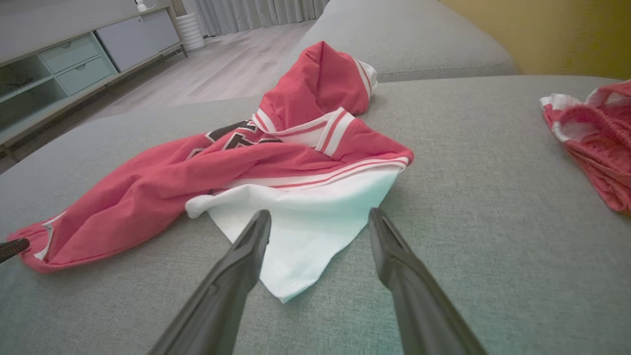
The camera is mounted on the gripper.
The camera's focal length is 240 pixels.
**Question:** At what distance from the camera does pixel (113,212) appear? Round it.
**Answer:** about 18 cm

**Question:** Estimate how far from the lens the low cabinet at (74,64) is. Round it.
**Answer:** about 159 cm

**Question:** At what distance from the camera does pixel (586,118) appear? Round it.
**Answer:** about 18 cm

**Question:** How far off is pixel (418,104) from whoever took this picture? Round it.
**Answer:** about 29 cm

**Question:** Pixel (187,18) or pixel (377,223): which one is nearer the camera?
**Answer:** pixel (377,223)

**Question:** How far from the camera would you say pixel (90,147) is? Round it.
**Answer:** about 37 cm

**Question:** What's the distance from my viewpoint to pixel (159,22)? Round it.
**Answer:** about 224 cm

